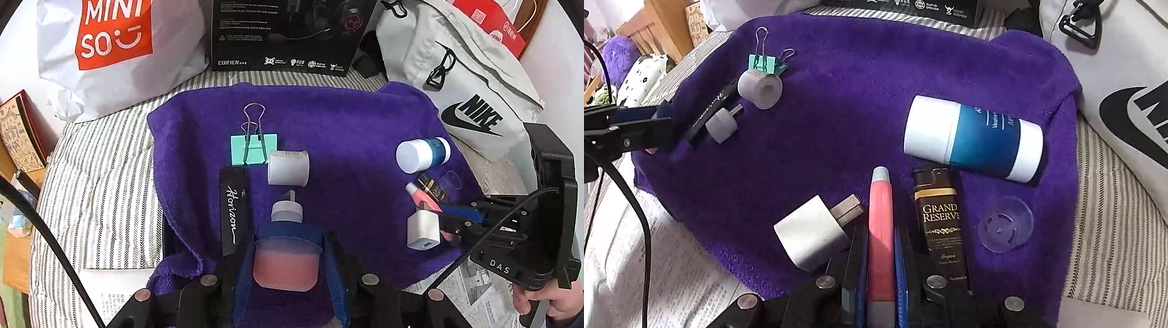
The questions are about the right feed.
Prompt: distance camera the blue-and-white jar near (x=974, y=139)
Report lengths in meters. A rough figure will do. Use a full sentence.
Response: The estimated depth of the blue-and-white jar near (x=974, y=139) from the camera is 0.12m.

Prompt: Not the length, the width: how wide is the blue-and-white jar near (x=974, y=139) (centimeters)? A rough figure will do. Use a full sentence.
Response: The physical width of the blue-and-white jar near (x=974, y=139) comes out to 3cm.

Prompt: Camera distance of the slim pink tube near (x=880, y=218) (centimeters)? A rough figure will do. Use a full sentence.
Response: In this image, the depth of the slim pink tube near (x=880, y=218) is roughly 12cm.

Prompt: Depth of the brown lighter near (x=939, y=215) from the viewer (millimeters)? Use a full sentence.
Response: The z-distance from the camera to the brown lighter near (x=939, y=215) is 126mm.

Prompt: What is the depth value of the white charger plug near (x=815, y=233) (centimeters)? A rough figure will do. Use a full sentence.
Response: Seen from the camera, the white charger plug near (x=815, y=233) lies at a depth of 11cm.

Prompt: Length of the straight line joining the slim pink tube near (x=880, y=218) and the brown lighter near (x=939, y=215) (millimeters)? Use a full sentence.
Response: The brown lighter near (x=939, y=215) lies at a distance from the slim pink tube near (x=880, y=218) of about 31mm.

